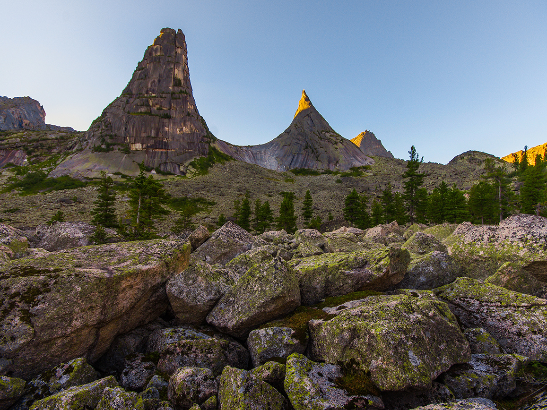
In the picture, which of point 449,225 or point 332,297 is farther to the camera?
point 449,225

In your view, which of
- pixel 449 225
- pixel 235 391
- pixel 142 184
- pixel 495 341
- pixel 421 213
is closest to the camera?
pixel 235 391

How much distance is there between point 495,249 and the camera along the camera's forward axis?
11018 mm

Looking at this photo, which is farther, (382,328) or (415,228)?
(415,228)

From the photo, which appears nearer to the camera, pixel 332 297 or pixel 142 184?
pixel 332 297

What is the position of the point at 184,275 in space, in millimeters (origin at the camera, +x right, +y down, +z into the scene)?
(-2852, 2273, 8032)

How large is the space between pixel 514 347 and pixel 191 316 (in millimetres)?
9088

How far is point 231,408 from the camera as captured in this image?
4.71 meters

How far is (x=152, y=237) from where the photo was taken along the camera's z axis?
31.2 metres

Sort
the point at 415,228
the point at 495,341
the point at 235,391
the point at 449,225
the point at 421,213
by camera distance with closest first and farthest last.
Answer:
the point at 235,391, the point at 495,341, the point at 449,225, the point at 415,228, the point at 421,213

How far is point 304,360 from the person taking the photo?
220 inches

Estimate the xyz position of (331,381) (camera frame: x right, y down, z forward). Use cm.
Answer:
(122, 374, 521)

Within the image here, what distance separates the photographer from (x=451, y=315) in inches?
261

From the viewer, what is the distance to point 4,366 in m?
5.54

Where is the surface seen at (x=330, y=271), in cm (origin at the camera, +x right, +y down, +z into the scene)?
(208, 244, 895)

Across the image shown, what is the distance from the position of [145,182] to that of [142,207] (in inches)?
160

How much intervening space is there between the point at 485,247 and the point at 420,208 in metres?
69.8

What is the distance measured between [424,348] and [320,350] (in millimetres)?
2344

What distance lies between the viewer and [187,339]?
6.91m

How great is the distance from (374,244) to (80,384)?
1602 cm

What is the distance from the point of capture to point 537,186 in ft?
228

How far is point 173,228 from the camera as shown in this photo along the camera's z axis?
204 ft

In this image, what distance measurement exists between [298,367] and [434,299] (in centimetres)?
461
